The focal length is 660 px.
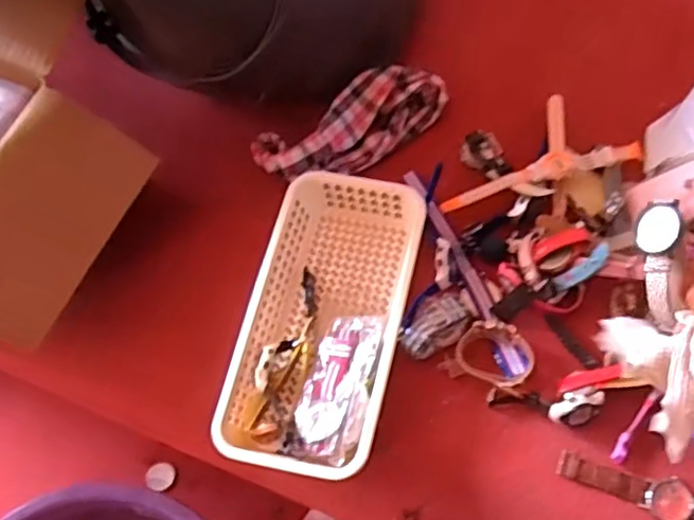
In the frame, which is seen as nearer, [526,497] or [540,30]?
[526,497]

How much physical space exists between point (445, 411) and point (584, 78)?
41.2cm

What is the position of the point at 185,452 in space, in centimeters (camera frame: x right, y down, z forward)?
(-17.4, 21.2, 73.2)

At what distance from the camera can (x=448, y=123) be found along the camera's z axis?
27.80 inches

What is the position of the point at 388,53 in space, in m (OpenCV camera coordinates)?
(0.049, -0.227, 0.751)

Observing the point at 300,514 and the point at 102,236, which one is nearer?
the point at 102,236

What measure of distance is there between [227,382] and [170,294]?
20.0 cm

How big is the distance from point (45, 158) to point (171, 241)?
0.504ft

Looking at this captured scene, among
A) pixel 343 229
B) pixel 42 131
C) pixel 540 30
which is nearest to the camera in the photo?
pixel 42 131

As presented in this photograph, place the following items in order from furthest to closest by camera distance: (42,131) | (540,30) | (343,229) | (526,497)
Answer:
(540,30)
(343,229)
(42,131)
(526,497)

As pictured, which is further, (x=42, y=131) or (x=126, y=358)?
(x=126, y=358)

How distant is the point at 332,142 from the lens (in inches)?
26.32

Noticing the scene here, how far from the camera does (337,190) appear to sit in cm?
64.4

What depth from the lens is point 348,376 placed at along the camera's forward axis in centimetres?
55.4

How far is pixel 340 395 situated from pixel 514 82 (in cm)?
41.2

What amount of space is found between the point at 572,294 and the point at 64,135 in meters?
0.470

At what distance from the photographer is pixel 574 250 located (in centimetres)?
58.0

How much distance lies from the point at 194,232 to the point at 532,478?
0.433 meters

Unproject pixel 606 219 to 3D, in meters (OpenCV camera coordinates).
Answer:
(0.249, -0.039, 0.611)

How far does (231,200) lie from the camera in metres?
0.743

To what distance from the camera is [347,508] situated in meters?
0.592

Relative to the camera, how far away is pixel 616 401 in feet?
1.751

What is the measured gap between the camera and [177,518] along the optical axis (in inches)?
24.96
